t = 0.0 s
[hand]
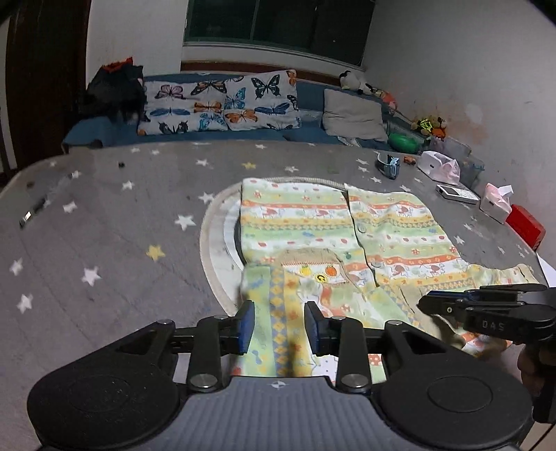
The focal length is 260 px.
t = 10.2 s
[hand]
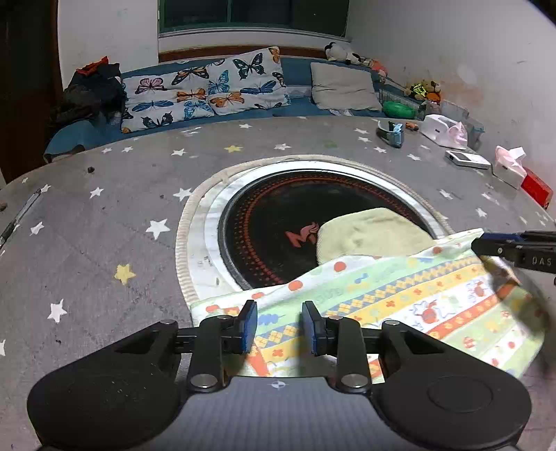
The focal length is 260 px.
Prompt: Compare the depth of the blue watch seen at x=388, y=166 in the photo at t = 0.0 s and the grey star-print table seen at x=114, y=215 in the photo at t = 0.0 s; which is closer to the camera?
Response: The grey star-print table is closest.

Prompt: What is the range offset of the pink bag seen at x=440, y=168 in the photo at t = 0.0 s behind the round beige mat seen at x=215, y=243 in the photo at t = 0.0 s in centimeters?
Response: 29.2 cm, approximately.

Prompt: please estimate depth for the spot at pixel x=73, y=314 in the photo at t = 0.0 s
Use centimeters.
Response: Somewhere near 17.3 cm.

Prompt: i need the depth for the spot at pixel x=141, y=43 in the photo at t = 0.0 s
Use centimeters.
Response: About 125.5 cm from the camera.

